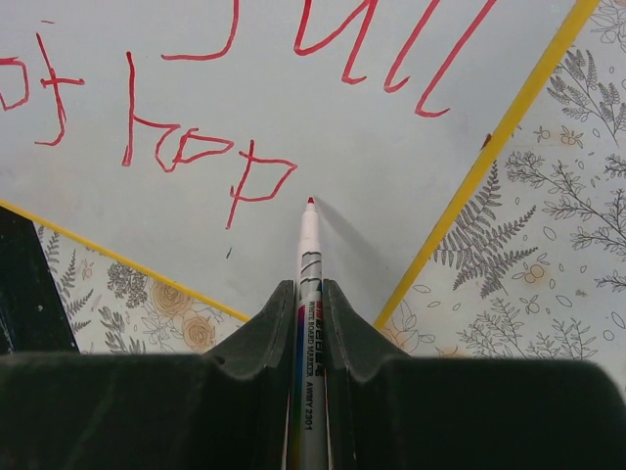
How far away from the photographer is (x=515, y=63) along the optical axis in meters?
0.134

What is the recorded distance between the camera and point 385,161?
0.170 meters

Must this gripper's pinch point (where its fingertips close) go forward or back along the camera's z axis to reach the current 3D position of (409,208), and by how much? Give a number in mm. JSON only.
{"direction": "forward", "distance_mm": 31}

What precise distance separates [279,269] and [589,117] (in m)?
0.232

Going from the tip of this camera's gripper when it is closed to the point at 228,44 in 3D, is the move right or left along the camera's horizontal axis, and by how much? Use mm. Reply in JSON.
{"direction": "left", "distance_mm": 35}

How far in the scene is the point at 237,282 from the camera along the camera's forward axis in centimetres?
24.8

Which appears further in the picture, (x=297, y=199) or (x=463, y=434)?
(x=297, y=199)

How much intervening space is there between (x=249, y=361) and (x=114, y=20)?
177 mm

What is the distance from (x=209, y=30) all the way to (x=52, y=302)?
31.7 centimetres

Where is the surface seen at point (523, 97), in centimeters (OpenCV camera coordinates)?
(7.7, -5.2, 14.0)

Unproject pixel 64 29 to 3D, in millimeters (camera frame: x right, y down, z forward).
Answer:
(-121, -102, 185)

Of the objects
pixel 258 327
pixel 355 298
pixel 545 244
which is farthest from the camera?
pixel 545 244

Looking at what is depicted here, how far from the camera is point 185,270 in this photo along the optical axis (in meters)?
0.257

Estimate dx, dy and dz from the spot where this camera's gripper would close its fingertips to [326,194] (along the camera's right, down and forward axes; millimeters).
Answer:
(8, -41, 41)

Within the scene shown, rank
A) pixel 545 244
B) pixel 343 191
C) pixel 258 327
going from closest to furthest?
pixel 258 327 → pixel 343 191 → pixel 545 244

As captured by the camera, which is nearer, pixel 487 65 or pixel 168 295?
pixel 487 65

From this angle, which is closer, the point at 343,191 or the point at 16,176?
the point at 343,191

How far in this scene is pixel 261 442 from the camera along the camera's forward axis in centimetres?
6.1

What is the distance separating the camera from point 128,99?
7.67 inches

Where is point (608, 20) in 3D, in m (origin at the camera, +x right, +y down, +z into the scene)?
(0.202, -0.150, 0.260)

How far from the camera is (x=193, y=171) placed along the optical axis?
20.8 centimetres

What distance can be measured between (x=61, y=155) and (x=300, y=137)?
0.516ft

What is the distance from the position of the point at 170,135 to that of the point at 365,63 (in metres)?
0.107

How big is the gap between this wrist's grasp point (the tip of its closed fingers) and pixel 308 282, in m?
0.012

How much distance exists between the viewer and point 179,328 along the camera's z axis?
0.318 meters

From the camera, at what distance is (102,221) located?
0.837 ft

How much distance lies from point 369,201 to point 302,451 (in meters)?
0.120
